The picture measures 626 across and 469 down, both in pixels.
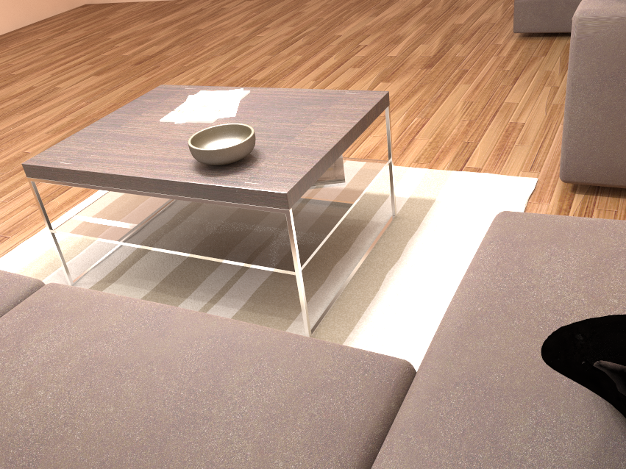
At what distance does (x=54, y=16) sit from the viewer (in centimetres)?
821

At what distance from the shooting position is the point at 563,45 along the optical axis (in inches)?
179

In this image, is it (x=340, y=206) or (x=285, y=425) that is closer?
(x=285, y=425)

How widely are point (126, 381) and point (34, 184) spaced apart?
4.72 feet

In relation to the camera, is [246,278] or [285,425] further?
[246,278]

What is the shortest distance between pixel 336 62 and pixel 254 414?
411cm

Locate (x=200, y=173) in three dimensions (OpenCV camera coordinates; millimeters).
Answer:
(-361, -194, 2085)

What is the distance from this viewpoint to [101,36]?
22.3 feet

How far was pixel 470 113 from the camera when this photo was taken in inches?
146

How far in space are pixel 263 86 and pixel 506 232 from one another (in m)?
3.31

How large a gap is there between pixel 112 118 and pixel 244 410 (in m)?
1.86

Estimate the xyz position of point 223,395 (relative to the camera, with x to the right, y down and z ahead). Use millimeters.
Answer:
(-164, 296, 1183)

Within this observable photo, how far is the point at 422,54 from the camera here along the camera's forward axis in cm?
479

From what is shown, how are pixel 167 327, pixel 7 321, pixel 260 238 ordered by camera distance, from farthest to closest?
pixel 260 238 > pixel 7 321 > pixel 167 327

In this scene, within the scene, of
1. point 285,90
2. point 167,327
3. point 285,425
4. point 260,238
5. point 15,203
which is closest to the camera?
point 285,425

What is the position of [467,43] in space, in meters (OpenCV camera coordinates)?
(1.14, -1.41, 4.89)

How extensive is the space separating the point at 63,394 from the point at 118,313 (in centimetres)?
28

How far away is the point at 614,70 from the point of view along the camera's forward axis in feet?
8.07

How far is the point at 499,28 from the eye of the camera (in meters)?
5.12

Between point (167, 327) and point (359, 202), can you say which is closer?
point (167, 327)

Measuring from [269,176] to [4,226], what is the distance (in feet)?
6.14

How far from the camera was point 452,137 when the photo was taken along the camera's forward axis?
11.4 feet

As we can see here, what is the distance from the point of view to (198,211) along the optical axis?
98.4 inches
